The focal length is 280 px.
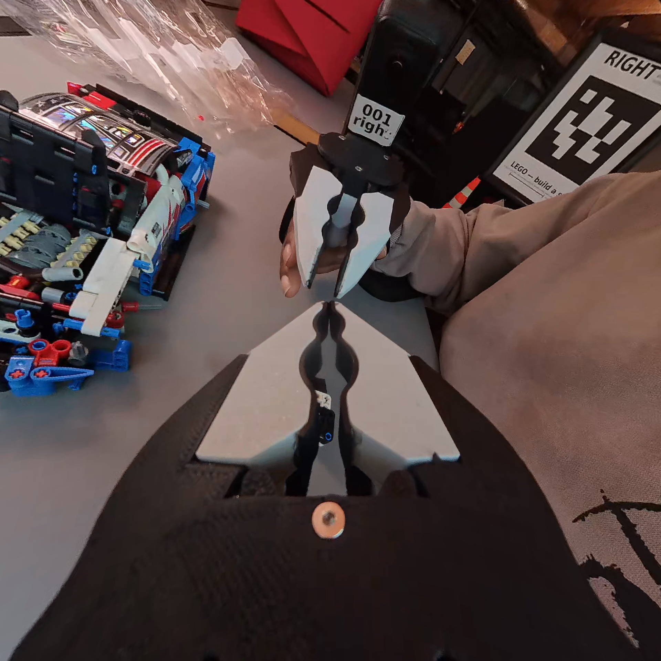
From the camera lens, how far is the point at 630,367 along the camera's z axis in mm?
202

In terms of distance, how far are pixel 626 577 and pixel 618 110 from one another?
786mm

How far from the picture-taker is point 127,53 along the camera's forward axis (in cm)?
35.5

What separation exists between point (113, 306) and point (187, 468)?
14.3cm

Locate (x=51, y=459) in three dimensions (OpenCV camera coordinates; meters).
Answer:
(-0.135, 0.062, 0.134)

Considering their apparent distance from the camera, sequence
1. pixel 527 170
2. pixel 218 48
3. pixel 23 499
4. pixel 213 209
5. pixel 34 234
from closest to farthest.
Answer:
pixel 23 499
pixel 34 234
pixel 213 209
pixel 218 48
pixel 527 170

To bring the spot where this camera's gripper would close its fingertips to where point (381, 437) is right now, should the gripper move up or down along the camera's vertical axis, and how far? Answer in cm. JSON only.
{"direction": "down", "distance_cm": 4.1}

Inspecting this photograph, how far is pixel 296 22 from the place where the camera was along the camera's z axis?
0.689 meters

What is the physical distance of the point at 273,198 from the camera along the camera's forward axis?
15.44 inches

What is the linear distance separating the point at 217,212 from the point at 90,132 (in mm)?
169

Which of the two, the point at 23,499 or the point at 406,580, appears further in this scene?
the point at 23,499

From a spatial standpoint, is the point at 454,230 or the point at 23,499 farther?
the point at 454,230

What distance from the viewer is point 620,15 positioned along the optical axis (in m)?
4.115

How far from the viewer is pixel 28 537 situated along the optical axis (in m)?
0.117

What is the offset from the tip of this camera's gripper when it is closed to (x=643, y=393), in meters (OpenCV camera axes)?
(0.217, 0.058, 0.039)

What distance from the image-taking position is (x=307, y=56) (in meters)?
0.739

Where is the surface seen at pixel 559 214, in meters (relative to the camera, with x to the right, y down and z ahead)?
(0.265, -0.134, 0.320)

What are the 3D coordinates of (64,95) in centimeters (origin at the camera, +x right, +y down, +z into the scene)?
(-18.4, -16.3, 19.2)

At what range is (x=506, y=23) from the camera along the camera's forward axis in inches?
168.15

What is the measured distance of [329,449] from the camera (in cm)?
20.9

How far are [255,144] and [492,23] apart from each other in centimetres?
643.8

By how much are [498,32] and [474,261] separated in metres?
6.545

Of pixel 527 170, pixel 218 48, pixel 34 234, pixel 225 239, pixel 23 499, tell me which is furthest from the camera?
pixel 527 170

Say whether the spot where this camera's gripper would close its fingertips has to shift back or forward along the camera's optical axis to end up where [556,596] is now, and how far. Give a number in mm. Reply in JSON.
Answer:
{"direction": "back", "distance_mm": 111}

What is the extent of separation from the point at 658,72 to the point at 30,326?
0.943 meters

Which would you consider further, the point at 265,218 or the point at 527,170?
the point at 527,170

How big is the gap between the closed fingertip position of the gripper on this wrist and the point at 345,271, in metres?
0.027
